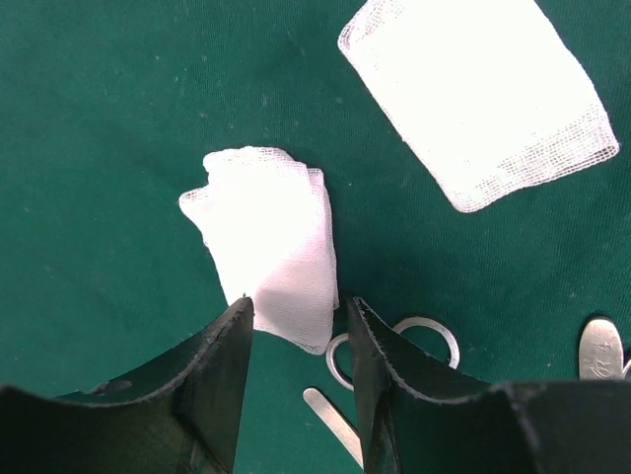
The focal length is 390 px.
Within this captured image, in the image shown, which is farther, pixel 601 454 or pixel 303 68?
pixel 303 68

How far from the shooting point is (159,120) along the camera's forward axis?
0.149 meters

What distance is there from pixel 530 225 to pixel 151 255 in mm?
153

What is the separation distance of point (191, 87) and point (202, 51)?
0.043 ft

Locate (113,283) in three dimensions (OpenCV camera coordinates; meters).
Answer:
(-0.102, 0.021, 0.187)

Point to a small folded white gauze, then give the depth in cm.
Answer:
(267, 257), 14.4 cm

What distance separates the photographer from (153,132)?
0.152 metres

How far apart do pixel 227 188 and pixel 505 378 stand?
12.4 centimetres

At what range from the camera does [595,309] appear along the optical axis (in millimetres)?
123

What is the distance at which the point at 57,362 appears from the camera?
223 millimetres

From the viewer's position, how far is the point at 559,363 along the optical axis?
5.20 inches

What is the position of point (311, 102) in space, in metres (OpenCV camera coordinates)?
(-0.004, -0.047, 0.130)

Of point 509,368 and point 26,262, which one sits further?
point 26,262

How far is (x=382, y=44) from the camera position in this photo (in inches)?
4.60

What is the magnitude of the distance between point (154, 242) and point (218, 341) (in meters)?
0.088

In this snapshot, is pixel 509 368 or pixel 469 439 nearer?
pixel 469 439

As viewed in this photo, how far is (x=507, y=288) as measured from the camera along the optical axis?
5.09 inches

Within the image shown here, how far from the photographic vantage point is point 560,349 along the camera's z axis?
0.427 feet
